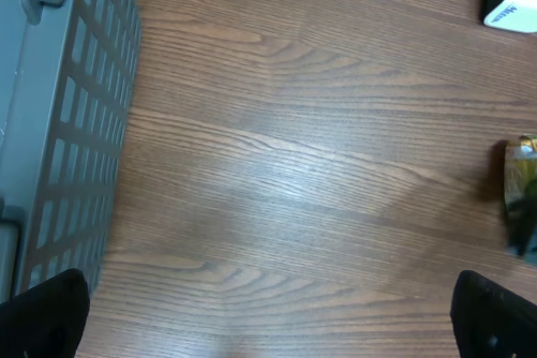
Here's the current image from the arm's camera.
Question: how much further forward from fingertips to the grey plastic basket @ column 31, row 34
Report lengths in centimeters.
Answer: 11.3

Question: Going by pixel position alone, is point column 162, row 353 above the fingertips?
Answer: no

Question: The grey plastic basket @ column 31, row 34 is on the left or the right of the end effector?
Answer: left

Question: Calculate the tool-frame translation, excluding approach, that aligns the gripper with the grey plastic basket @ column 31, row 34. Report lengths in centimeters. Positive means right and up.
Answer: [-11.7, 5.5]

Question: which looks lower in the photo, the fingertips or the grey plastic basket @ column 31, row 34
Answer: the fingertips

